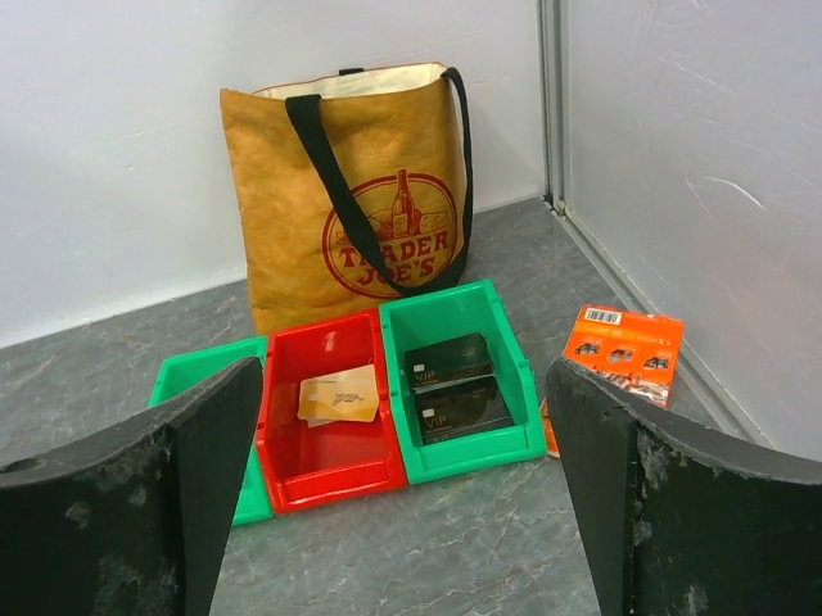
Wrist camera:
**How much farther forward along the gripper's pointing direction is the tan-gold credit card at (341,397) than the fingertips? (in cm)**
about 18.4 cm

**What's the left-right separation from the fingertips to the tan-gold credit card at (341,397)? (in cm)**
left: 6.7 cm

